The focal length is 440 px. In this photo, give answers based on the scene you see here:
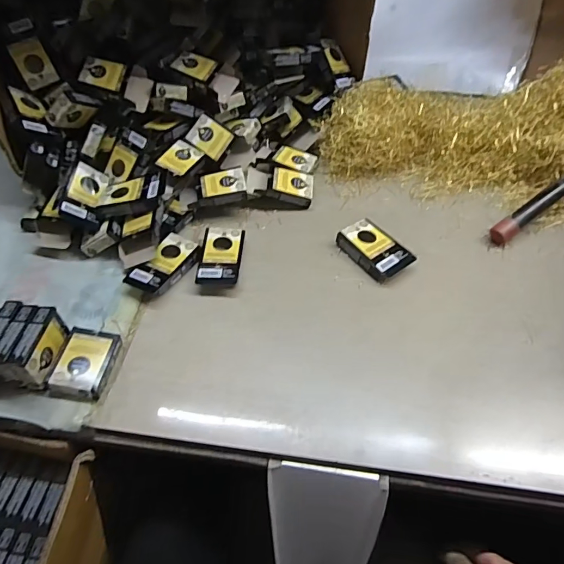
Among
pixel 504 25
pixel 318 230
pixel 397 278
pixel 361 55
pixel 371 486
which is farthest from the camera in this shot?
pixel 504 25

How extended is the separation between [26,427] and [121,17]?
59.9 cm

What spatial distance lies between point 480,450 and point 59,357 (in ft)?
1.48

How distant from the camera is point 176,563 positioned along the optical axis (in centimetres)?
54.9

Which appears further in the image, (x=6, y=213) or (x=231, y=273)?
(x=6, y=213)

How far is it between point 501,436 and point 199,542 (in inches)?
15.51

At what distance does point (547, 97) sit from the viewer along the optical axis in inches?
25.70

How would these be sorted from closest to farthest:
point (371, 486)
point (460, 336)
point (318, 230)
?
1. point (371, 486)
2. point (460, 336)
3. point (318, 230)

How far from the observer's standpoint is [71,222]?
1.862 ft

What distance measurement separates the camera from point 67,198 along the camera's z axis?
22.24 inches

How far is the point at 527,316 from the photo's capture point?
53.3cm

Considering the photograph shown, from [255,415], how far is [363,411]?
4.53 inches

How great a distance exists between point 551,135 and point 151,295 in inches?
24.22

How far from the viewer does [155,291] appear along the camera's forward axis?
0.54 metres

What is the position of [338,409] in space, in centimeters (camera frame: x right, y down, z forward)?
(6.0, 13.5, 46.2)

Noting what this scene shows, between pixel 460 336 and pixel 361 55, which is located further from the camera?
pixel 361 55

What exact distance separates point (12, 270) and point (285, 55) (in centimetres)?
50.4

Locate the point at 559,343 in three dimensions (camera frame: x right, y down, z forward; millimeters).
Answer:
(323, 72, 508)

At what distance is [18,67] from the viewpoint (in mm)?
621

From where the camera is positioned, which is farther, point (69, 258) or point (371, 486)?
point (69, 258)

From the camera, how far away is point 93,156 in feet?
2.11

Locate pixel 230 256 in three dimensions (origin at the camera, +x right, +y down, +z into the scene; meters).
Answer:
(-0.068, -0.034, 0.573)

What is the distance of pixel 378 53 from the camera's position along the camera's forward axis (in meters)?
0.94
